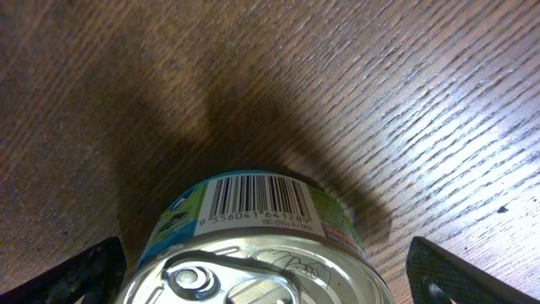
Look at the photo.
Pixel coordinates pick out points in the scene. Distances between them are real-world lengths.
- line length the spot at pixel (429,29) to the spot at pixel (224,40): 5.7 centimetres
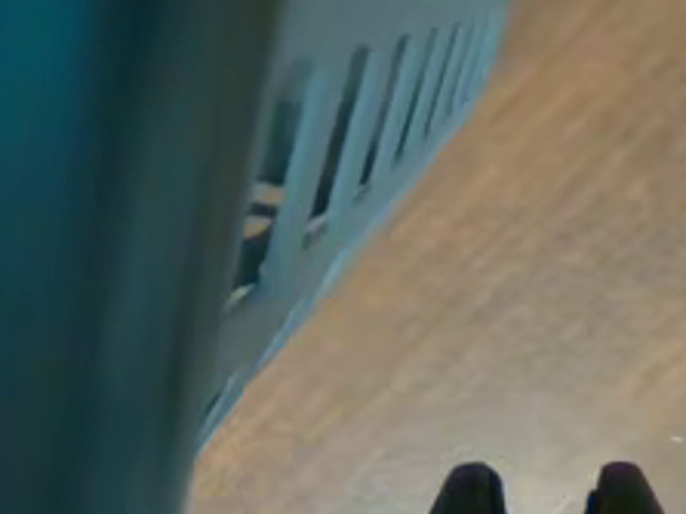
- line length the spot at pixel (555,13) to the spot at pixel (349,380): 14.0 centimetres
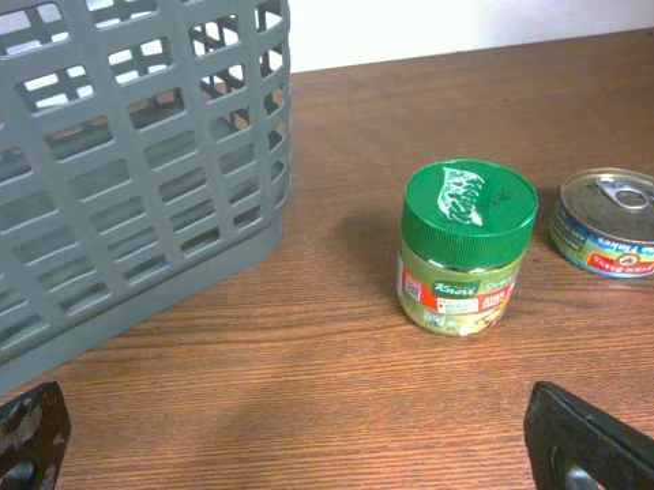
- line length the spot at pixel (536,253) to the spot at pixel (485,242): 12.2 centimetres
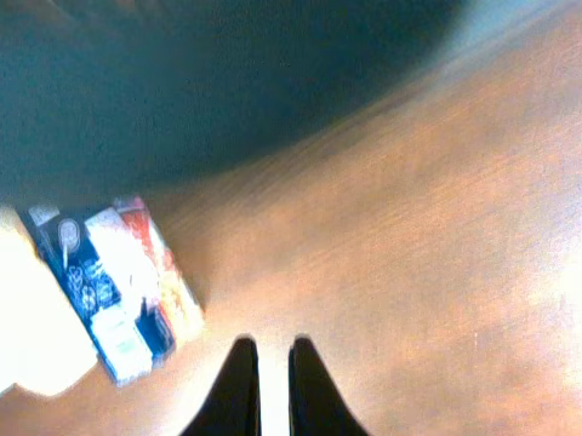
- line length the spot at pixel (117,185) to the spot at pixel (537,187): 33.2 centimetres
